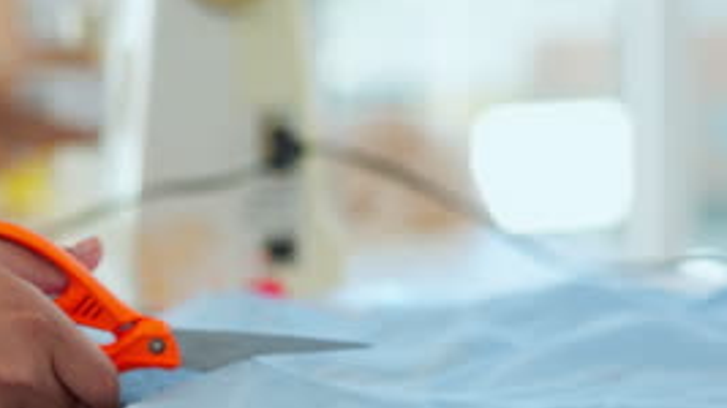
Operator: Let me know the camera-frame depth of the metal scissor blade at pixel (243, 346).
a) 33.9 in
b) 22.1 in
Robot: a
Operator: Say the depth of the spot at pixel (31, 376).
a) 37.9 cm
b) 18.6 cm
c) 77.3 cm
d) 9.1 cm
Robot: c
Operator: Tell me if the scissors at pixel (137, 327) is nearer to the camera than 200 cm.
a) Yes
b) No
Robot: a
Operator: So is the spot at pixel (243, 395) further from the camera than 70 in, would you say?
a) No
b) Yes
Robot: a
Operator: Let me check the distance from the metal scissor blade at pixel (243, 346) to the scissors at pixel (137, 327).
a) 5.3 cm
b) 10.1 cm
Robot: a
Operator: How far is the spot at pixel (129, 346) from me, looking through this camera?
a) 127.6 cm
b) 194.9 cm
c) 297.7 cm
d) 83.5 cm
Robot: d
